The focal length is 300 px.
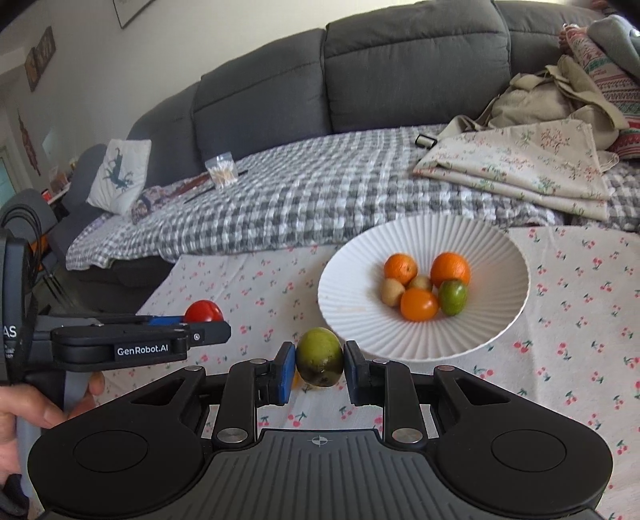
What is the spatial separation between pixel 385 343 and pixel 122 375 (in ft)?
1.24

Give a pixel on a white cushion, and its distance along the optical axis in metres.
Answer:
(118, 174), 1.113 metres

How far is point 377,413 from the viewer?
22.6 centimetres

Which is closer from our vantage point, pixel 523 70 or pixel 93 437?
pixel 93 437

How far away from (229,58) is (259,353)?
1308 millimetres

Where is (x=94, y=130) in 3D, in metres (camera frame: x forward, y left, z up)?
(1.443, 1.577, 1.022)

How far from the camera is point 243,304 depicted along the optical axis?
1.326 ft

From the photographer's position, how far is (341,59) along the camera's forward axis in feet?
2.50

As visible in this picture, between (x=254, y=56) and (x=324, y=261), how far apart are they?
97.7cm

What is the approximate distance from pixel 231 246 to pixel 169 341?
0.37 m

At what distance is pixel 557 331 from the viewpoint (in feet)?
0.70

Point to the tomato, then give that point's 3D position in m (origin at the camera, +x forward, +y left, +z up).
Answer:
(203,311), at (0.235, 0.098, -0.029)

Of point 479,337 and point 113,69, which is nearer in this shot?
point 479,337

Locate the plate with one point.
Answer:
[500, 248]

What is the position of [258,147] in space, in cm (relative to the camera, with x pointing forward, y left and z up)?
(95.5, 21.9, 45.0)

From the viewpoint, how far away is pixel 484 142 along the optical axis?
0.46 m

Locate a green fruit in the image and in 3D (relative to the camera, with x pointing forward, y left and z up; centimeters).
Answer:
[320, 356], at (12.5, 0.0, -3.4)

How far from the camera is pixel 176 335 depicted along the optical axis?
168mm

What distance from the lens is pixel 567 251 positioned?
26.3cm

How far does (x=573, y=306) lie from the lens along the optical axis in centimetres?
22.1

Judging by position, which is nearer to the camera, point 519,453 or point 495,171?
point 519,453
